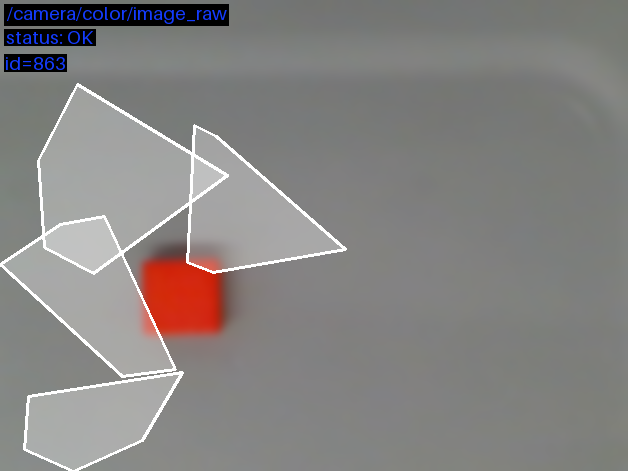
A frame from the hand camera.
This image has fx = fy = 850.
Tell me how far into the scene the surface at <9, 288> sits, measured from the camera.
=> about 20.4 inches
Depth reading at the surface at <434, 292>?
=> about 20.6 inches
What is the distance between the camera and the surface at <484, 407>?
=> about 20.5 inches
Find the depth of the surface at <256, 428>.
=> about 20.4 inches
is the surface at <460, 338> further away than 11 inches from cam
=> yep
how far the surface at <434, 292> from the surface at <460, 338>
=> about 1.3 inches
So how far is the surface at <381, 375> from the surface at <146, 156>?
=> about 7.8 inches
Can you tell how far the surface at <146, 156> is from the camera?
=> about 20.6 inches
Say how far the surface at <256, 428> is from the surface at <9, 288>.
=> about 6.7 inches
